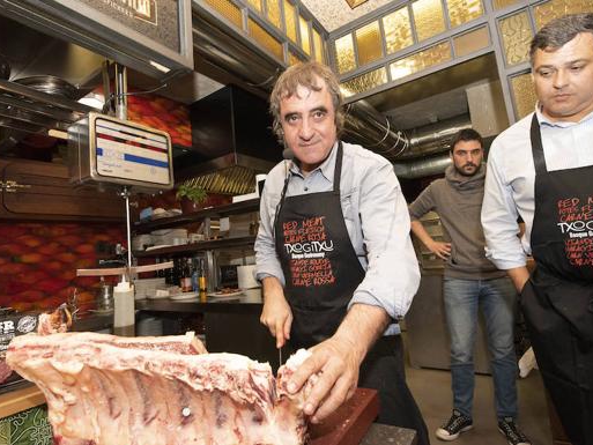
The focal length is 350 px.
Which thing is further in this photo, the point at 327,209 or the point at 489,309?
the point at 489,309

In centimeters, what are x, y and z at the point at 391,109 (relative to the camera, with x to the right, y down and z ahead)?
(141, -171, 531)

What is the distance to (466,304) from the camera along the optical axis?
2481mm

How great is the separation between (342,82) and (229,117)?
4.10 feet

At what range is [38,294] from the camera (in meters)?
2.99

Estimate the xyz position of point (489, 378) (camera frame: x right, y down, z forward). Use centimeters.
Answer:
(184, 149, 343)

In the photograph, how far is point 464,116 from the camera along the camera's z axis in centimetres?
568

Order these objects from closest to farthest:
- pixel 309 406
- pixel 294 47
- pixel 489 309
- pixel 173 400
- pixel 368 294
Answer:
1. pixel 309 406
2. pixel 173 400
3. pixel 368 294
4. pixel 489 309
5. pixel 294 47

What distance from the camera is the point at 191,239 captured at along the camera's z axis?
3.49 metres

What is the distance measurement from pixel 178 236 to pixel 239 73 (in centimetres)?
186

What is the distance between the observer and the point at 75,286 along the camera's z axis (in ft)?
10.7

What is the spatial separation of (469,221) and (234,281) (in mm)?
2180

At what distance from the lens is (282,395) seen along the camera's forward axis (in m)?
0.56

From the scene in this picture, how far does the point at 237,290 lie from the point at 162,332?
711 millimetres

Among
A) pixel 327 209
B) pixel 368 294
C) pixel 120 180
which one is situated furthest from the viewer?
pixel 120 180

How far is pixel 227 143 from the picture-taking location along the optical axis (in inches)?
145

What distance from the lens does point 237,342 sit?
7.85ft

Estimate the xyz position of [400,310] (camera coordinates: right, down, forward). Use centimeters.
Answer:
(27, 23, 92)

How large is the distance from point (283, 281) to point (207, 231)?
81.7 inches

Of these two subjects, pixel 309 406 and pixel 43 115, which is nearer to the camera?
pixel 309 406

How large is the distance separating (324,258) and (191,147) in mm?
3215

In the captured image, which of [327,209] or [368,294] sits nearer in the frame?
[368,294]

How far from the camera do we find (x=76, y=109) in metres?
1.49
